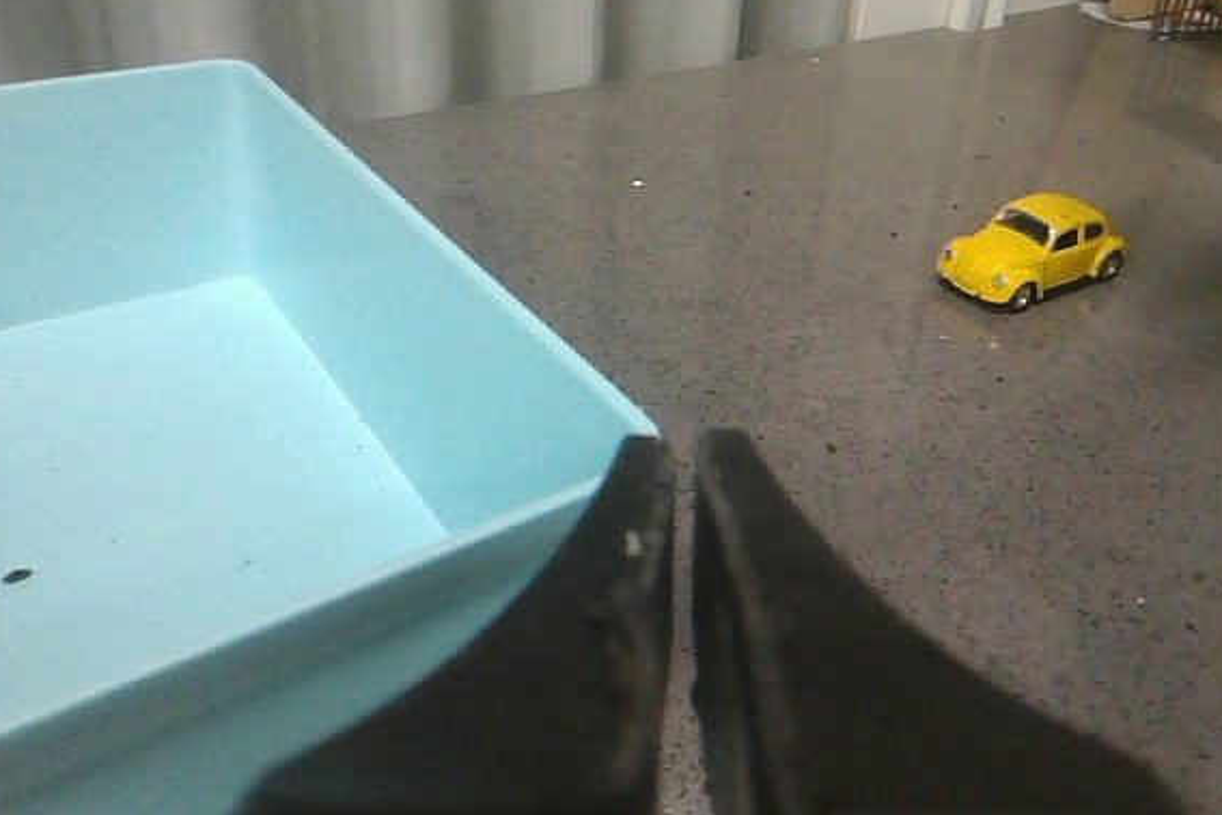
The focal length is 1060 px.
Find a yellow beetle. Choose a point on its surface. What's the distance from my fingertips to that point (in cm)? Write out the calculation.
Where the fingertips would meet: at (678, 560), depth ≈ 11.6 cm
Yellow beetle: at (1042, 242), depth ≈ 52.5 cm
Forward = object depth - fingertip depth = 52.5 - 11.6 = 40.9 cm
Right of the fingertips ≈ 17.7 cm
Down from the fingertips ≈ -4.1 cm
Distance = sqrt(forward^2 + right^2 + down^2) = sqrt(40.9^2 + 17.7^2 + (-4.1)^2) = 44.8 cm
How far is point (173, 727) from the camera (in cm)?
18.6
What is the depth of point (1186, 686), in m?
0.32
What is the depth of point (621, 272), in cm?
52.5
